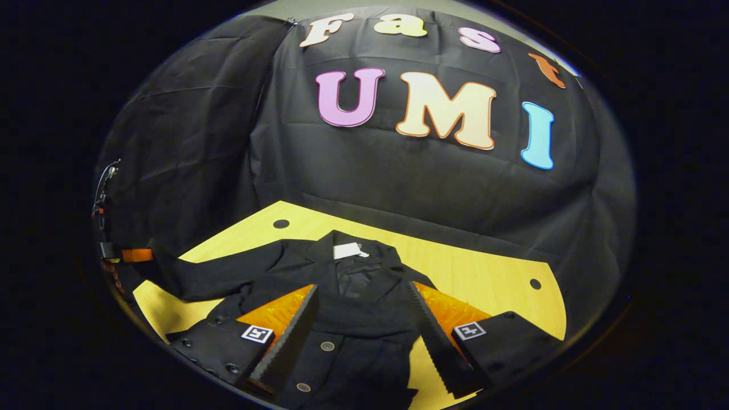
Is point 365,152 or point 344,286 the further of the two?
point 365,152

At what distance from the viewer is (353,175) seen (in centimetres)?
74.2

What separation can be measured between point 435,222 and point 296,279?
57.7cm

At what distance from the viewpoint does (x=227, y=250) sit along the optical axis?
0.39m

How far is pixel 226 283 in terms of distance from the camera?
299 mm

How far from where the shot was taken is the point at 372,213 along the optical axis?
0.80 m

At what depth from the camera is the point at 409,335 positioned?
0.801 feet

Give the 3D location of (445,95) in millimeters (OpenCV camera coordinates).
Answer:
(293, -497, 458)

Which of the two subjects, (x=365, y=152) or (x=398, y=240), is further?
(x=365, y=152)

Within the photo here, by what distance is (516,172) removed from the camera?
484 millimetres

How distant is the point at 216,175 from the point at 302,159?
432mm

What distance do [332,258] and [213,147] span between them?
77.8cm

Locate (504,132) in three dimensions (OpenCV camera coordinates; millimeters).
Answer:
(500, -353, 438)

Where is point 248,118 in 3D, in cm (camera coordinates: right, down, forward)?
(-56.6, -59.1, 68.0)

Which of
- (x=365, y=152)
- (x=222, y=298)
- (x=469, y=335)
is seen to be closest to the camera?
(x=469, y=335)

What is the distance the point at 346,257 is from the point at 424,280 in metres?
0.19

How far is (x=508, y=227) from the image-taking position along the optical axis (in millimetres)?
593

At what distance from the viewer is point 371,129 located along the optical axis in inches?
24.57

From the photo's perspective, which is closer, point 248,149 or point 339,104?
point 339,104

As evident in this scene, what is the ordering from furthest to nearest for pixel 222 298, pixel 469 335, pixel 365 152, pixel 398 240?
pixel 365 152 > pixel 398 240 > pixel 222 298 > pixel 469 335

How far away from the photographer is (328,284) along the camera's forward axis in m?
0.35

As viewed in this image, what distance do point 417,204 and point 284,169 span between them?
65.1 cm

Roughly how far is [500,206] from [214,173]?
1.22 m
